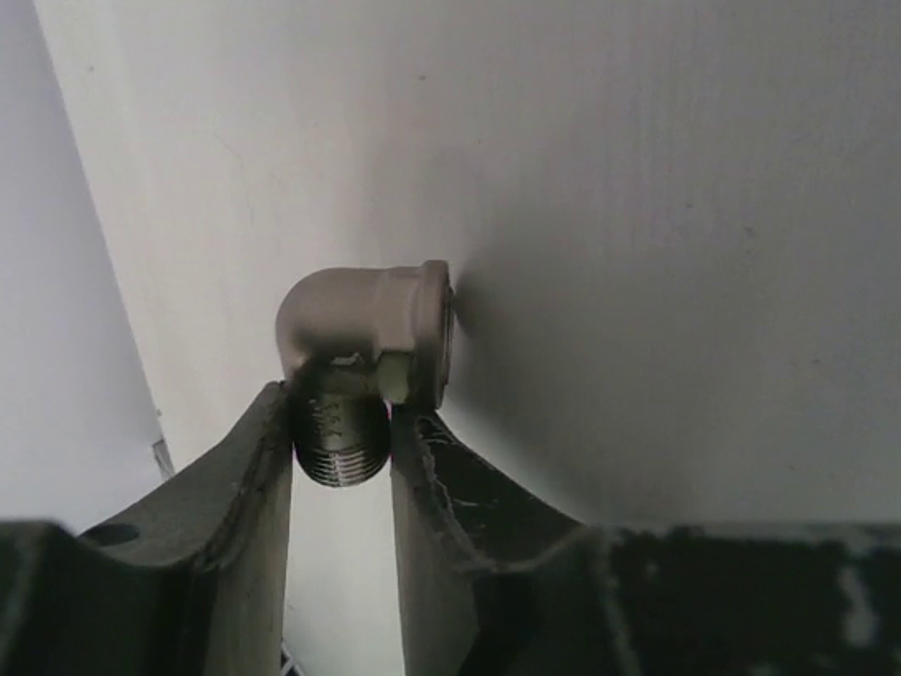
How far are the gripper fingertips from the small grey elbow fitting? 0.028 m.
